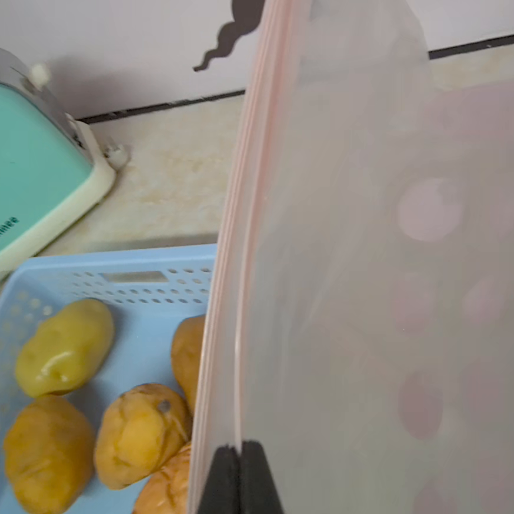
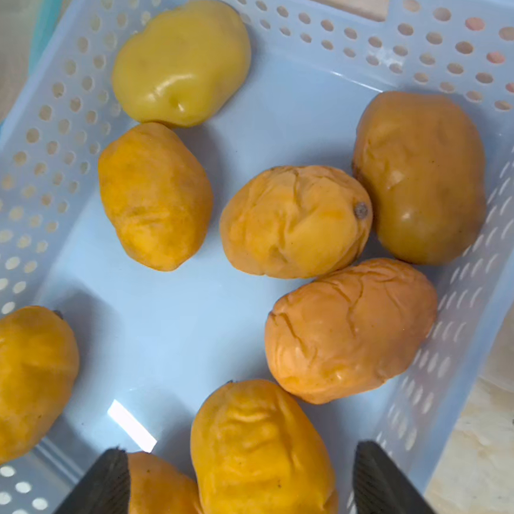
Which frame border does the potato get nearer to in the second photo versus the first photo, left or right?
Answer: Right.
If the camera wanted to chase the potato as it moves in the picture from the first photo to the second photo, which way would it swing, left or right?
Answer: Right.
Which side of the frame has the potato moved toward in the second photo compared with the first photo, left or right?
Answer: Right.
